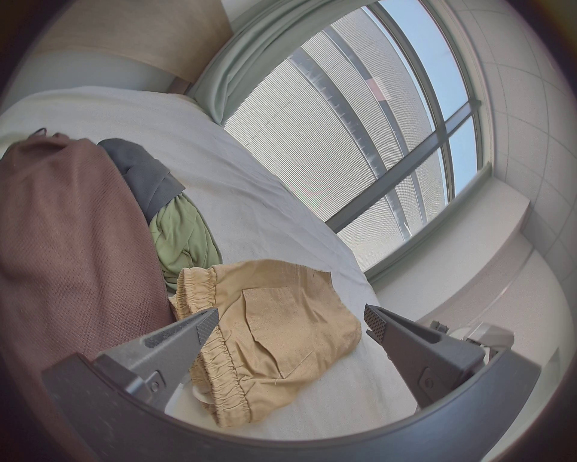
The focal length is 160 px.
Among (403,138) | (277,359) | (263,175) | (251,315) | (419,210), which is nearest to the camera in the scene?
(277,359)

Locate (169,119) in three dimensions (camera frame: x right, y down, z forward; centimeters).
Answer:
(-37.8, -35.6, 34.9)

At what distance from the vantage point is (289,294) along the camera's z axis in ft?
0.93

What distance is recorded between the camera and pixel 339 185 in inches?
53.14

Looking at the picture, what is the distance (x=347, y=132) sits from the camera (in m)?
1.05

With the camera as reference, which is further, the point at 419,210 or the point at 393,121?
the point at 419,210

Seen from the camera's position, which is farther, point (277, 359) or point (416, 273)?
point (416, 273)

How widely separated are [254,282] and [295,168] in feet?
3.69

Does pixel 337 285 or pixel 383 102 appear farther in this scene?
pixel 383 102

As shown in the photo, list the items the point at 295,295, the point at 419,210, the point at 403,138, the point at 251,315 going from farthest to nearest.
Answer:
the point at 419,210 > the point at 403,138 > the point at 295,295 > the point at 251,315

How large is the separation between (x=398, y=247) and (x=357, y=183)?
43.89 inches

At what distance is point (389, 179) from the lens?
1276 mm

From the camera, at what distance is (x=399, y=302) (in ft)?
5.21

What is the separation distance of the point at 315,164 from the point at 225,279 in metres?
1.22

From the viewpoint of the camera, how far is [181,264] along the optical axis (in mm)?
161

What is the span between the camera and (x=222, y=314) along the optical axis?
0.473ft

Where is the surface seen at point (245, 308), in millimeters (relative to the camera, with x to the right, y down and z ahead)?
(-54, 97, 181)

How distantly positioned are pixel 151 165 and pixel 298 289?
13.45 inches

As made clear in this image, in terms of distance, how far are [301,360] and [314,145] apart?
4.074 feet

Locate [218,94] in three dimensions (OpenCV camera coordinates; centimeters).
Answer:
(-39.5, -77.0, 65.1)

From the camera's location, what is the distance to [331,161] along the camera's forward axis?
3.920ft

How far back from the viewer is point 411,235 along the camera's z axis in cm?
174.7

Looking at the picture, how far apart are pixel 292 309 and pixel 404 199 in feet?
5.79
